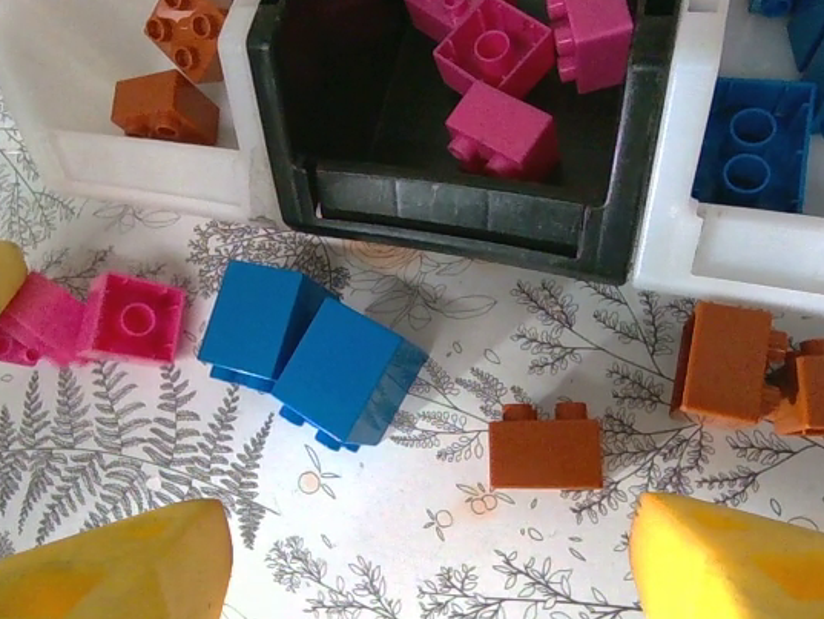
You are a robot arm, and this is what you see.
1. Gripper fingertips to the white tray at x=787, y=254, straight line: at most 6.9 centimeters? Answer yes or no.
No.
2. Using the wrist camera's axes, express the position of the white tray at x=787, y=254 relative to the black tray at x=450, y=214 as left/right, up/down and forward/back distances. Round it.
9 centimeters right, 2 centimeters down and 3 centimeters back.
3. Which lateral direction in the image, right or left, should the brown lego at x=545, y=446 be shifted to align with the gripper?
Left.
